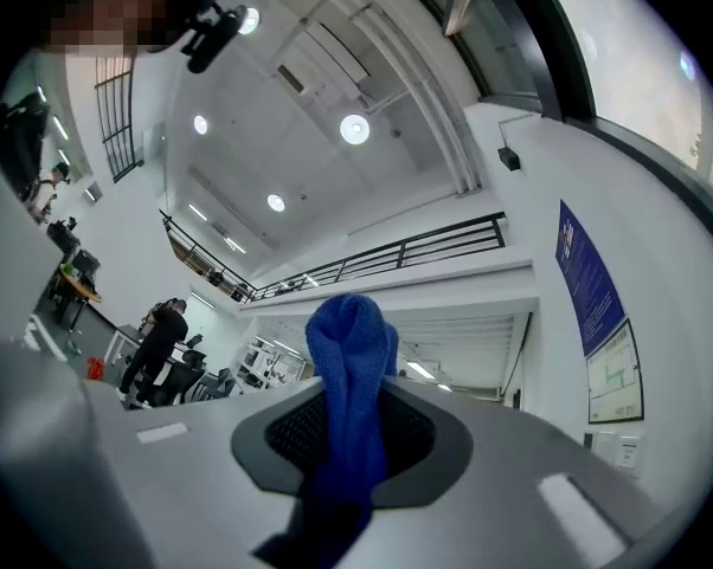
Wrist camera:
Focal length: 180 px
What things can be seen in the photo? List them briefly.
Blue cloth, grey surface, people, railings, ceiling lights, wall posters, window
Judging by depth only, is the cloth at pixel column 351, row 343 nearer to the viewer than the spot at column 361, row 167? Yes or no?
yes
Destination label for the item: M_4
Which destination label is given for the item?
The item's destination label is M_4.
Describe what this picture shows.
A wide fisheye view shows a blue cloth held upright over a grey surface, inside a bright, high-ceilinged room with a railed upper level and people in the background.
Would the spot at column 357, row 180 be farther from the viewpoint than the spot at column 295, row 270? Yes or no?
no
